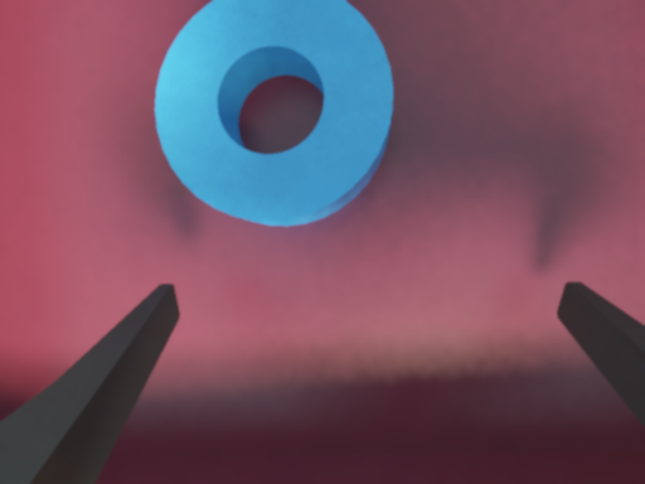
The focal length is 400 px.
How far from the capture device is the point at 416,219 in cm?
12.9

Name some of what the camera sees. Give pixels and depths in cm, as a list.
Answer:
- tray [357, 294]: 13.0 cm

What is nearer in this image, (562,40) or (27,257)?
(562,40)

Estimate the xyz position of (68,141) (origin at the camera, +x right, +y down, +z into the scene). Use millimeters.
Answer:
(-92, -36, 145)

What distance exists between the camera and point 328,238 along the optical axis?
132mm

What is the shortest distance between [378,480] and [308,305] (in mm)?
54

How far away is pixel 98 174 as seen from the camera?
0.143 metres

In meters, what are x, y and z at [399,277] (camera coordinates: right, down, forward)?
(0.025, 0.012, 0.129)

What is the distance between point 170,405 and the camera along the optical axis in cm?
13.7

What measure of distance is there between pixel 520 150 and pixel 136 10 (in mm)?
141

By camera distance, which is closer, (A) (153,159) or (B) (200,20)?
(B) (200,20)

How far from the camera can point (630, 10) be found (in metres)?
0.123

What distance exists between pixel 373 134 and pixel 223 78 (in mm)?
48

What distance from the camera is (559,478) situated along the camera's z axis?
0.108 metres

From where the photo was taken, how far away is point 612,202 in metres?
0.122

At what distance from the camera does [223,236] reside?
0.447ft

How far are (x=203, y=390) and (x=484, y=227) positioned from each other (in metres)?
0.107
